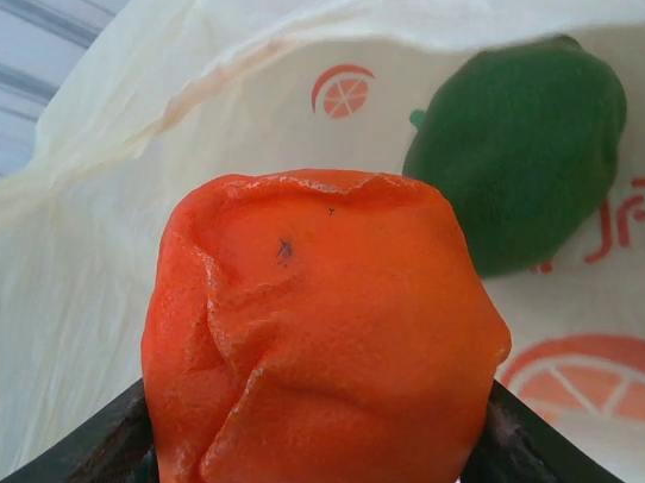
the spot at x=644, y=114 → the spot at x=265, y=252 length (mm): 160
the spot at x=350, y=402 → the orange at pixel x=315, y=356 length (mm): 9
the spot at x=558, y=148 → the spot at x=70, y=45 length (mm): 506
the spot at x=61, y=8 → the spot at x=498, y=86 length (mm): 479
